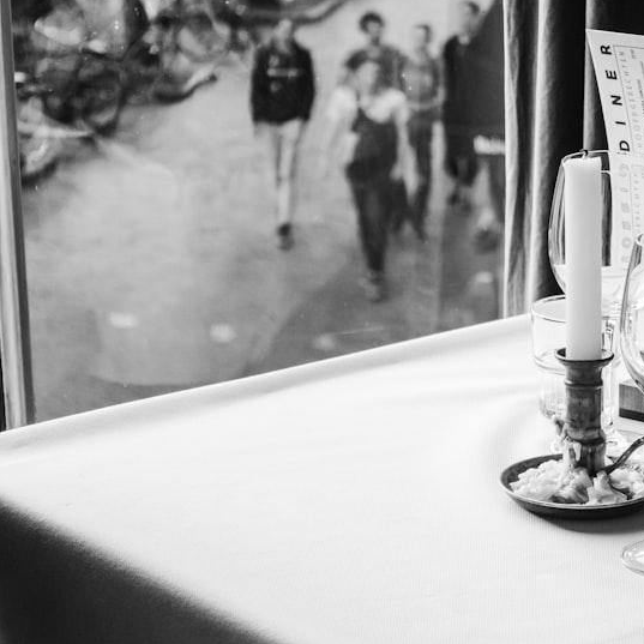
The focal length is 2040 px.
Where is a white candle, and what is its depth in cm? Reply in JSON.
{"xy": [583, 258], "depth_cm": 125.4}
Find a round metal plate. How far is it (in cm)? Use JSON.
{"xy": [567, 507], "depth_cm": 127.5}
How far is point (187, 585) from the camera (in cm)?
121.6
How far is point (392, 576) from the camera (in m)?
1.212
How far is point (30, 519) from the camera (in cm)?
132.7
